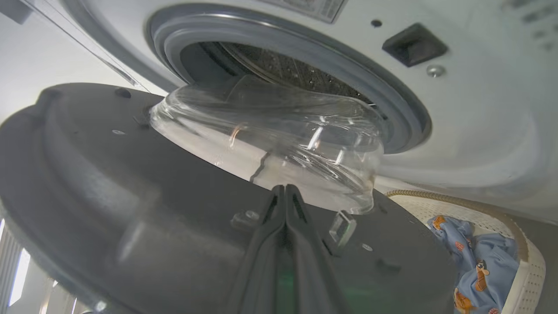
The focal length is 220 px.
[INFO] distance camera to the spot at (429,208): 18.2 inches.
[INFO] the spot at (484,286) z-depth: 12.0 inches.
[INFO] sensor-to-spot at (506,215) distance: 11.4 inches.
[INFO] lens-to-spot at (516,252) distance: 11.4 inches.
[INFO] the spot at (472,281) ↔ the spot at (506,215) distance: 5.0 inches.
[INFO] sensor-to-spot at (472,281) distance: 13.2 inches.
